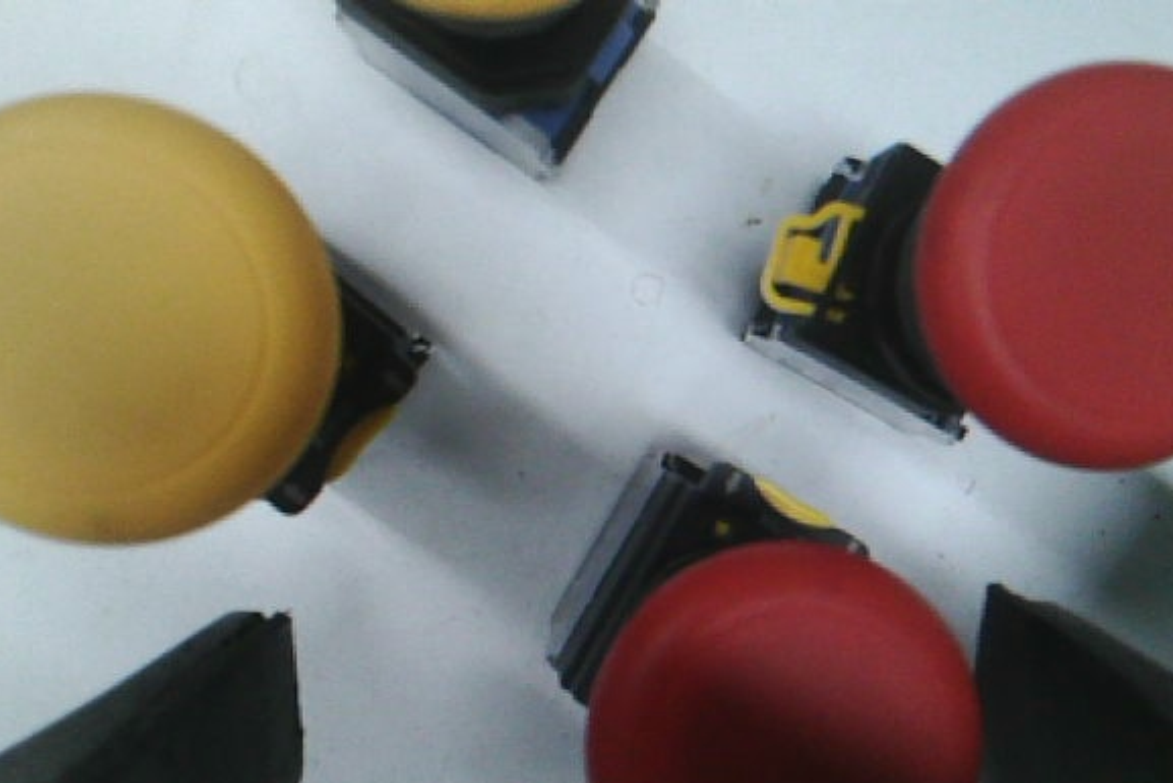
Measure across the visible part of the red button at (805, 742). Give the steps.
Physical size ≈ 3.7 cm
Endpoints: (588, 742), (978, 742)
Size in pixels = 978 - 588 = 390 px
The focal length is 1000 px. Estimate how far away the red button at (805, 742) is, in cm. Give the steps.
Depth = focal length * physical size / size in pixels = 1000 * 3.7 / 390 = 9.5 cm
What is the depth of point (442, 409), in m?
0.16
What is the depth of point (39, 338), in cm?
8.2
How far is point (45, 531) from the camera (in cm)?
8.6
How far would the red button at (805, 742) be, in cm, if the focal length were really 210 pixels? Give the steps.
Depth = focal length * physical size / size in pixels = 210 * 3.7 / 390 = 2.0 cm
